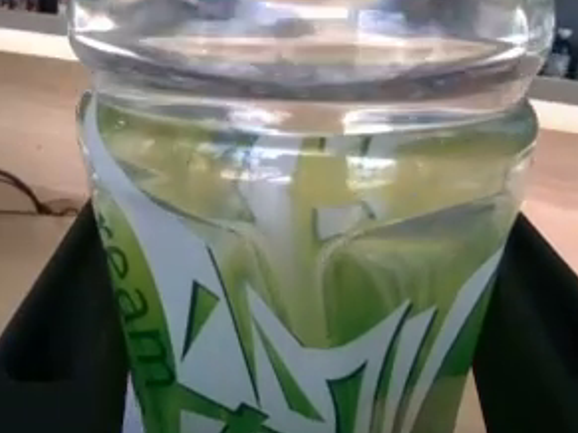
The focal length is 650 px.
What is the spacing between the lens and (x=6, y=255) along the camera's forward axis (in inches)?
20.11

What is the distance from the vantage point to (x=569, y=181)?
1.626 ft

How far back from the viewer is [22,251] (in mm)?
516

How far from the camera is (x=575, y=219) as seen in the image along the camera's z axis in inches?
20.15

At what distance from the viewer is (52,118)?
1.982 feet

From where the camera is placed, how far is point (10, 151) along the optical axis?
64.2 cm
